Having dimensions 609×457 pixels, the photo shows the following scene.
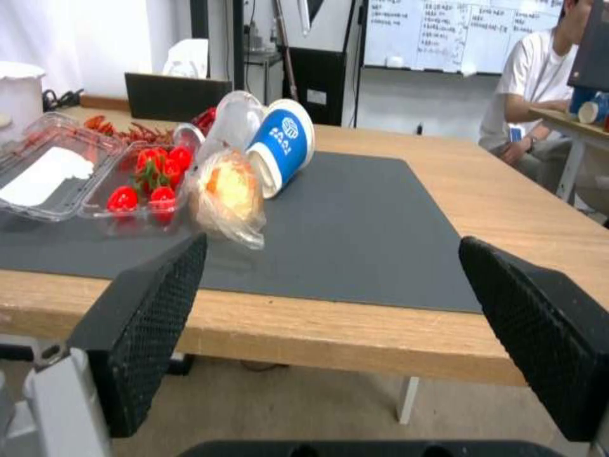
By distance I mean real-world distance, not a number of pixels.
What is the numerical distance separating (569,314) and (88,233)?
1.215ft

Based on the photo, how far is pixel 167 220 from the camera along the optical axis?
32.2 centimetres

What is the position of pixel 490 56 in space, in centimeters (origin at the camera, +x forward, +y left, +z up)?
(233.4, -143.0, 100.6)

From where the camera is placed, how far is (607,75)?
0.991m

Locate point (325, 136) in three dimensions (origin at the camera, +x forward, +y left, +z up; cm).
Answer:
(69.7, -4.9, 16.1)

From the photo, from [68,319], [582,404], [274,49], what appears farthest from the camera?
[274,49]

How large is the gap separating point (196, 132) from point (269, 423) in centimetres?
78.0

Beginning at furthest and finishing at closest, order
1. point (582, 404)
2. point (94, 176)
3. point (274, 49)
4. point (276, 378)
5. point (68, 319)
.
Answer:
point (274, 49) > point (276, 378) > point (94, 176) > point (68, 319) > point (582, 404)

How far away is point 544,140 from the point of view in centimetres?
152.7

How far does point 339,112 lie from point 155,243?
2.522m

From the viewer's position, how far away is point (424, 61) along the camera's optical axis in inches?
91.79

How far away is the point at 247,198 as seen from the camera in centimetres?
31.3

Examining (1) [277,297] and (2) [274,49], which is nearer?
(1) [277,297]

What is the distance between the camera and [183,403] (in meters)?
1.010

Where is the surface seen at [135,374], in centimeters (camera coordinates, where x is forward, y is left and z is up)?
(7.1, 3.9, -2.5)

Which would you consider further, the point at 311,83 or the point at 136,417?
the point at 311,83

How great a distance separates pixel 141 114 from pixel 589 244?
809mm

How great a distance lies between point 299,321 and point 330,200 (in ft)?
0.659

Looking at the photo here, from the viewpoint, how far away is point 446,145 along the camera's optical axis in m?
0.691

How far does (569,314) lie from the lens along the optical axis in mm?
75

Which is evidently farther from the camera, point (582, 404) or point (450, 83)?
point (450, 83)

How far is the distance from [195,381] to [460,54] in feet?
8.035

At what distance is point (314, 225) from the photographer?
1.142 feet
